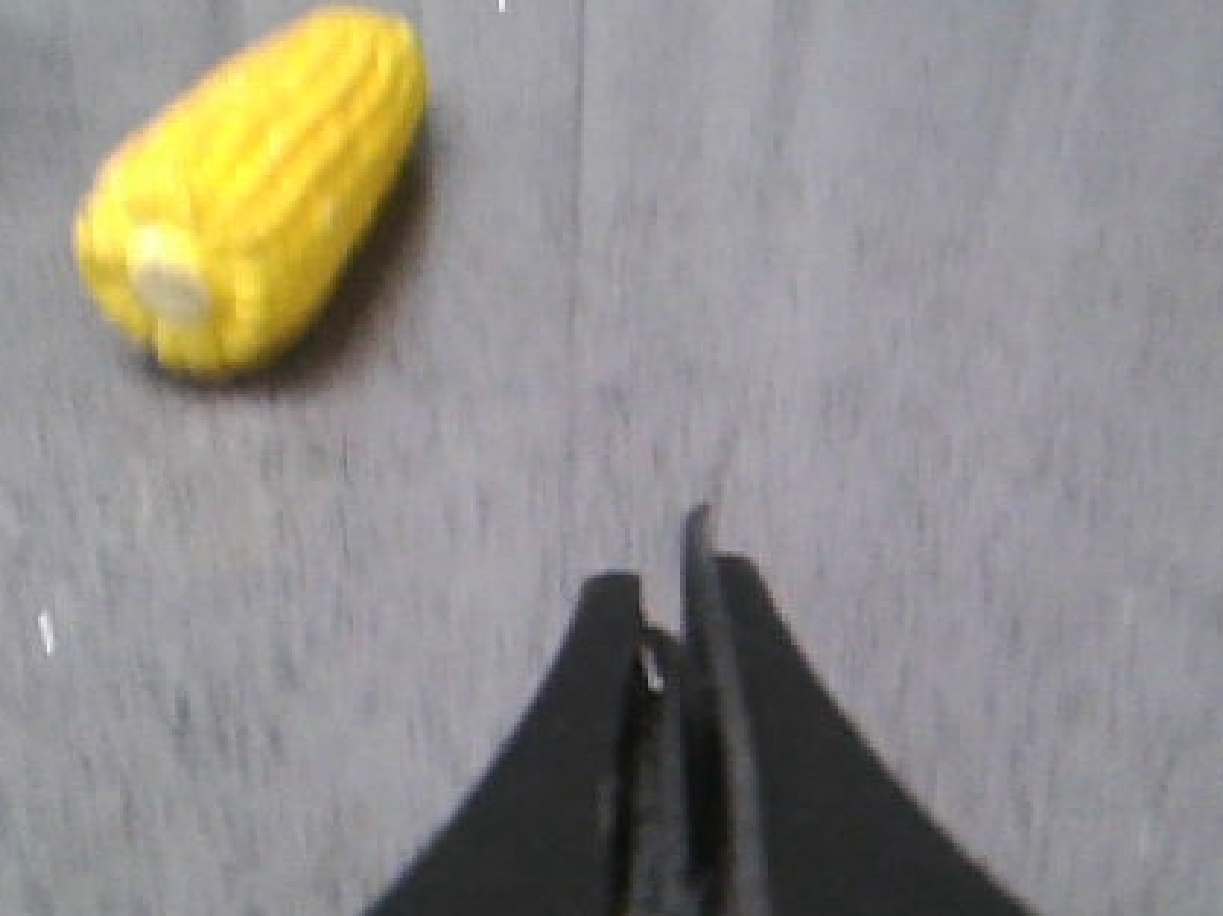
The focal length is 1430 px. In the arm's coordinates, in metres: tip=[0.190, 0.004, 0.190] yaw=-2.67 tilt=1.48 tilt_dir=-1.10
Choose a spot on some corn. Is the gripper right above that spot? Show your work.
Corn: pixel (267, 191)
Going straight down, the gripper lands: below the picture
Error right in the picture ≈ -0.084 m
Error up in the picture ≈ 0.189 m
Picture right, in the arm's axes = (cos(yaw), sin(yaw)) = (cos(-2.67), sin(-2.67)) = (-0.891, -0.454)
Picture up, in the arm's axes = (-sin(yaw), cos(yaw)) = (0.454, -0.891)
Move = error right × picture right + error up × picture up = -0.084 × (-0.891, -0.454) + 0.189 × (0.454, -0.891) = (0.161, -0.130) m
Target = tip + move = (0.190, 0.004) + (0.161, -0.130) = (0.351, -0.126) m
Distance to move = √(0.161² + (-0.130)²) = 0.207 m
Lined up (within 0.02 m)? 0.207 ≥ 0.02, so no
